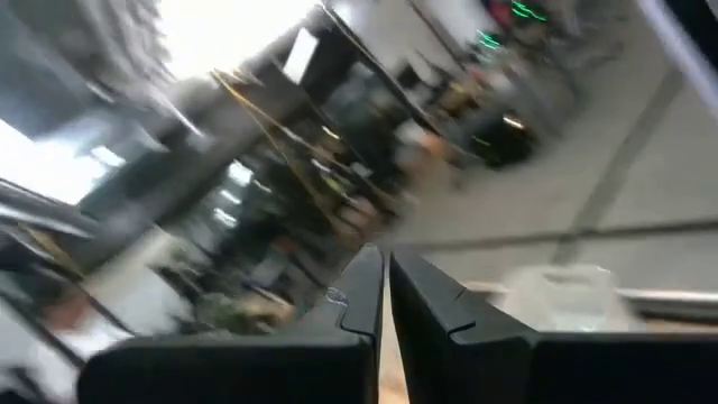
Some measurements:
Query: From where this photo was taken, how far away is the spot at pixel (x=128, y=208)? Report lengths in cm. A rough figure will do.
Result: It's 375cm away.
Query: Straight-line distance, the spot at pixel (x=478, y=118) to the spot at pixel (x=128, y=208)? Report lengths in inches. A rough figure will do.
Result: Estimated: 146in.
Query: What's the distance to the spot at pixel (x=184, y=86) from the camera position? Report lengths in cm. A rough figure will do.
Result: Roughly 363cm.
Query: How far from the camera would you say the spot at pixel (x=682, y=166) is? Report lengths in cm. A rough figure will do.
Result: 181cm from the camera.
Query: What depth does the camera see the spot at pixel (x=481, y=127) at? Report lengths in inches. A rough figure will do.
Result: It's roughly 138in from the lens.
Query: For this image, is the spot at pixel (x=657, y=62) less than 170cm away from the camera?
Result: Nope
